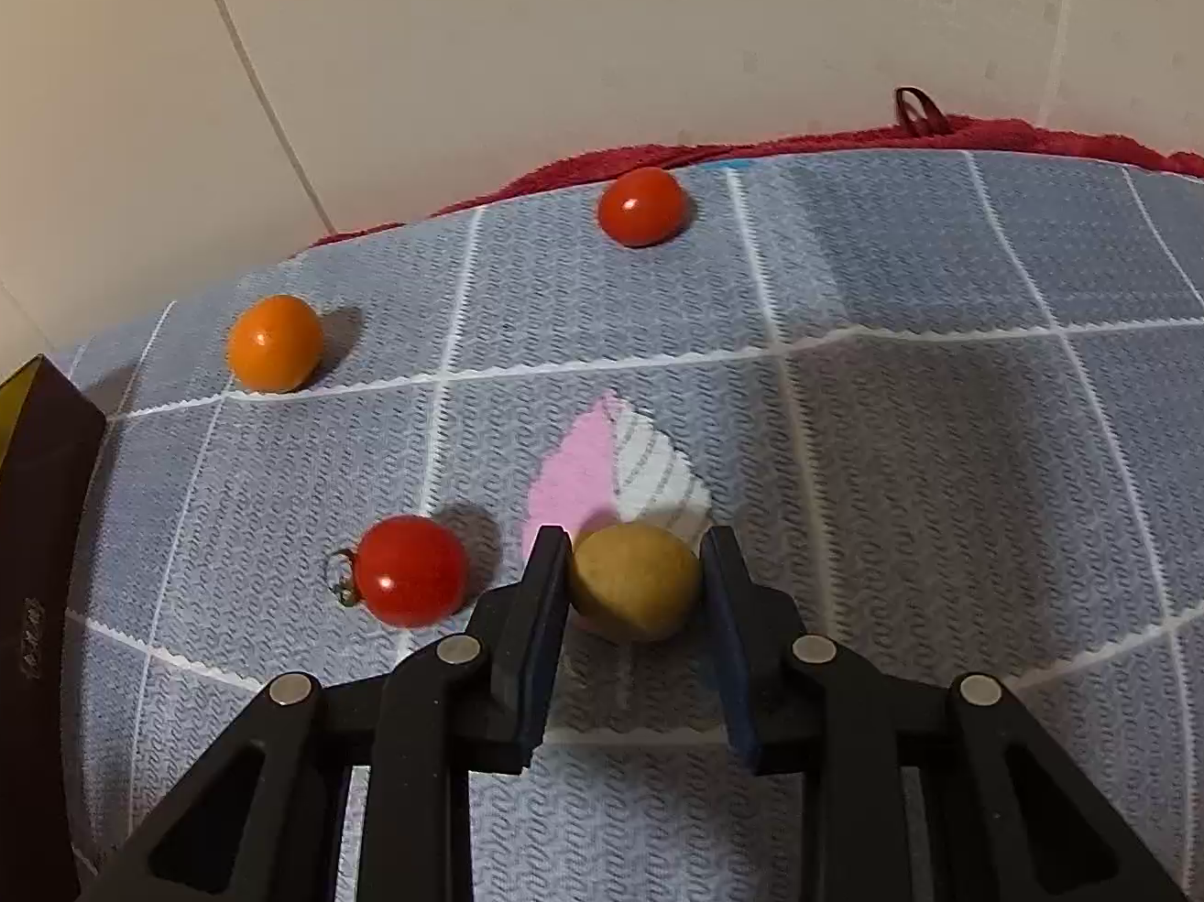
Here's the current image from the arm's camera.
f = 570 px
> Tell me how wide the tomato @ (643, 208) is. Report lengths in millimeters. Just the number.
32
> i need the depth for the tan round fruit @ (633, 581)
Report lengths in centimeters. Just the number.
10.5
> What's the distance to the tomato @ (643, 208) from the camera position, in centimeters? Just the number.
18.8
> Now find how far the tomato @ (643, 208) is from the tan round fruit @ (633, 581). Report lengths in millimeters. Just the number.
130
